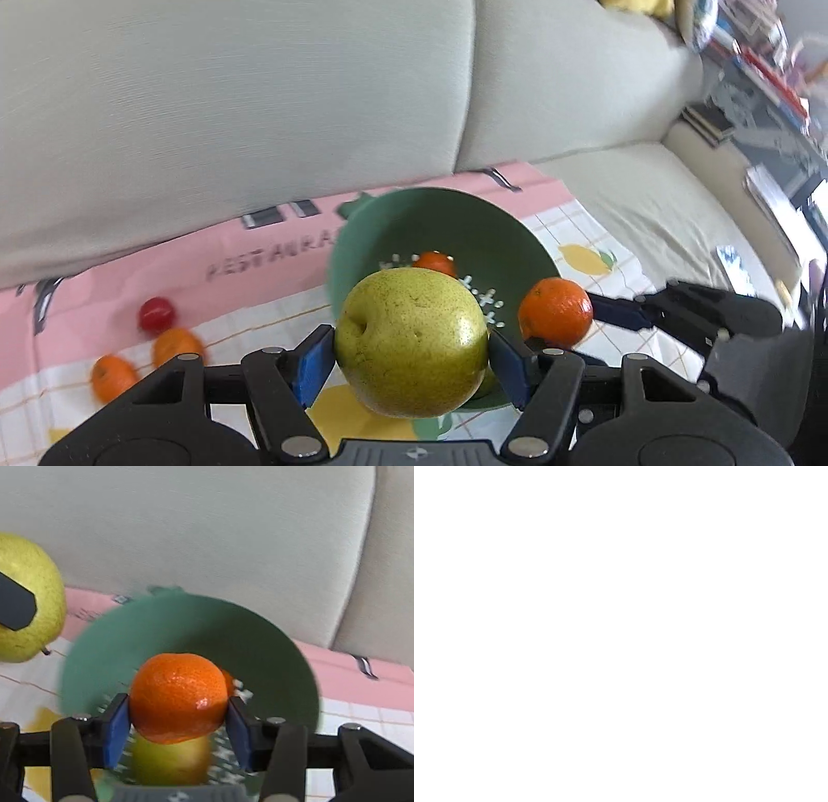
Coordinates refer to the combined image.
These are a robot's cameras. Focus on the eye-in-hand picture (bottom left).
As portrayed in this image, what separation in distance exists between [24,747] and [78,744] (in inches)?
0.68

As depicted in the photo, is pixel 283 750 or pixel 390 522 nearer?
pixel 283 750

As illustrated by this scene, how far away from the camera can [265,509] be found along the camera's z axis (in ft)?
1.34

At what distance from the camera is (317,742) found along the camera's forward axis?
9.0cm

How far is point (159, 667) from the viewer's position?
0.439 ft

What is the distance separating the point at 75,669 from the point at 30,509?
0.30 meters

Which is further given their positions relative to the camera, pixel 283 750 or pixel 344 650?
pixel 344 650

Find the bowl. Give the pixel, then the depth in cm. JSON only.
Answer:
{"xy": [259, 643], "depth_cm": 32.0}

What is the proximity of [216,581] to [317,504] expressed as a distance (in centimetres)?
16.4

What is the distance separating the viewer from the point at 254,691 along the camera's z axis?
0.33 meters

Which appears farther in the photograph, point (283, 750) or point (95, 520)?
point (95, 520)

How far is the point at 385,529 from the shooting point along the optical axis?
1.330 feet

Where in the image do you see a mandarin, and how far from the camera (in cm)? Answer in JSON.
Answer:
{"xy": [177, 699], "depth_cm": 12.7}

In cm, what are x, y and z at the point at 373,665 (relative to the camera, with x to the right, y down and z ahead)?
(22.3, 4.4, 42.9)

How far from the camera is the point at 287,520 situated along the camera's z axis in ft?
1.35

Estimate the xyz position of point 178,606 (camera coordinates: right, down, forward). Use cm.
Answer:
(-2.6, -2.6, 32.5)

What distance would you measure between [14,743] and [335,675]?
37.6 cm

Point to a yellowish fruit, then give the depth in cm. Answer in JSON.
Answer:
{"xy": [172, 761], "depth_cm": 23.2}

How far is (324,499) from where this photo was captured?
0.40m

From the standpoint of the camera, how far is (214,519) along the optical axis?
0.41 meters
